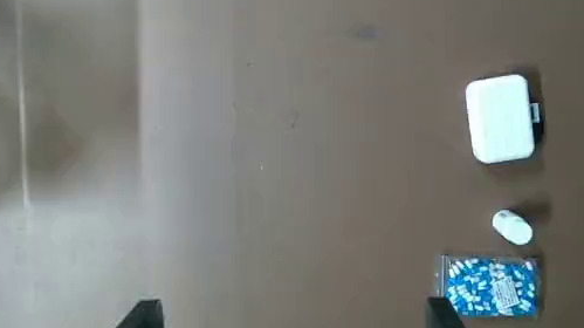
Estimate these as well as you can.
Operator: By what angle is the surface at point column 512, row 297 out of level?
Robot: 2 deg
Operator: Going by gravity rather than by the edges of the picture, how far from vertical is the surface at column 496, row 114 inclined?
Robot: 88 deg
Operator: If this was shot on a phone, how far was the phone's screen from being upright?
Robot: 81 deg
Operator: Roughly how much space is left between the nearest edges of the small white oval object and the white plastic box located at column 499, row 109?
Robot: 7.1 centimeters
